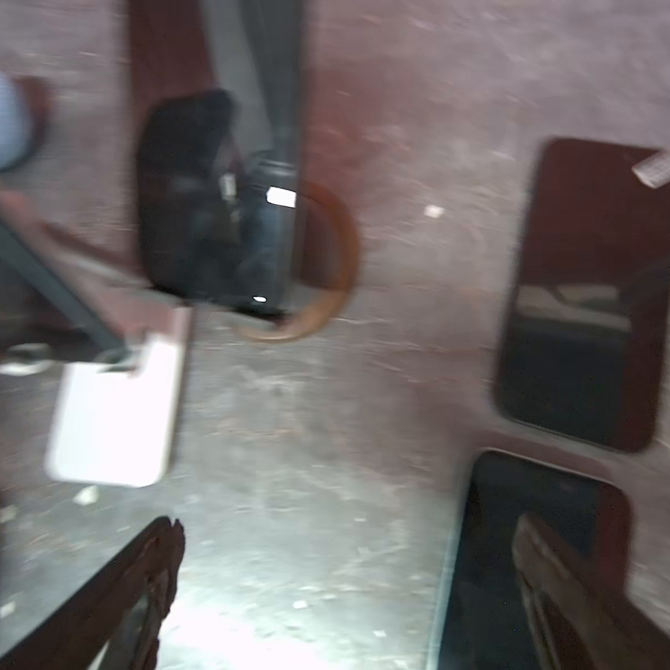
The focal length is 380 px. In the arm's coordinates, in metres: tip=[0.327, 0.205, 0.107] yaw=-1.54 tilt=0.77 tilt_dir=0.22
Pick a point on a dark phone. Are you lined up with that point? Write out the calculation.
Dark phone: at (582, 352)
Spot straight below the gripper: (369, 492)
Error right in the image ≈ 0.105 m
Error up in the image ≈ 0.061 m
Image right, in the arm's axes = (cos(yaw), sin(yaw)) = (cos(-1.54), sin(-1.54)) = (0.031, -1.000)
Image up, in the arm's axes = (-sin(yaw), cos(yaw)) = (1.000, 0.031)
Move = error right × image right + error up × image up = 0.105 × (0.031, -1.000) + 0.061 × (1.000, 0.031) = (0.064, -0.103) m
New position = tip + move = (0.327, 0.205) + (0.064, -0.103) = (0.391, 0.102) m
Distance to move = √(0.064² + (-0.103)²) = 0.121 m
Lined up (within 0.02 m)? 0.121 ≥ 0.02, so no
